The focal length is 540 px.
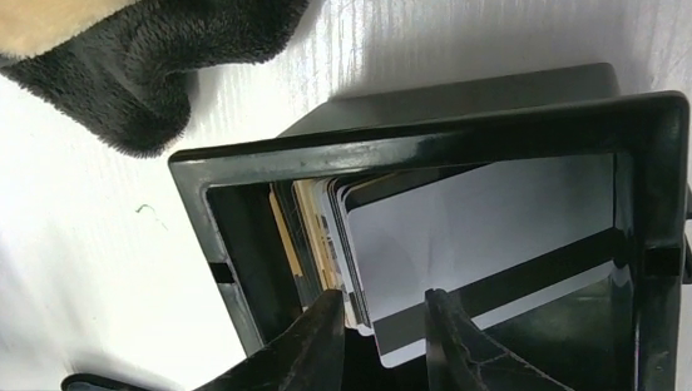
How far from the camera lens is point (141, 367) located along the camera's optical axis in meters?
0.327

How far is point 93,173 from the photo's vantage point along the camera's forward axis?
26.7cm

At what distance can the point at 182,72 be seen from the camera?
206mm

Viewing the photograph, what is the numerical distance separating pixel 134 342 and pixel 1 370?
140mm

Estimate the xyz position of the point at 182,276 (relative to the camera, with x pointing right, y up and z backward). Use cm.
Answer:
(-8.2, -4.1, -27.7)

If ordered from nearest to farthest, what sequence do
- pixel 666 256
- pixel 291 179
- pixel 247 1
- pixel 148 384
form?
pixel 666 256 → pixel 291 179 → pixel 247 1 → pixel 148 384

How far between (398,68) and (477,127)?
3.24 inches

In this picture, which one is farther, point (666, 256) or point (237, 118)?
point (237, 118)

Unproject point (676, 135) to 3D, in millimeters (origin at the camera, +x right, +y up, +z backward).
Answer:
(64, 12, -101)

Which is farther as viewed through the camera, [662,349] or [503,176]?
[503,176]

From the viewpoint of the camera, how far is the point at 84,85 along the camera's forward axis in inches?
9.00

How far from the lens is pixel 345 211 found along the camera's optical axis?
5.46 inches

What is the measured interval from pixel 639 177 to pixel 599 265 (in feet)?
0.167

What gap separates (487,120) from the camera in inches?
4.51

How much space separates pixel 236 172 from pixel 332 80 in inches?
3.14

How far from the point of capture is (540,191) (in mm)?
143

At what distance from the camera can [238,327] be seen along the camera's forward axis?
0.158 meters

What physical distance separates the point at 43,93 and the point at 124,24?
6.9 cm

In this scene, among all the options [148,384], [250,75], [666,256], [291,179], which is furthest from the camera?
[148,384]

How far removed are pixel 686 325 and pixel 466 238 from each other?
11.4 centimetres

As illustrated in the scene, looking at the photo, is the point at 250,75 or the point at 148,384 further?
the point at 148,384

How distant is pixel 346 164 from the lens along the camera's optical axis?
0.127 metres

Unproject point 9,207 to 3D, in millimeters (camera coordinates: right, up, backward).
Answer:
(-177, -7, -300)
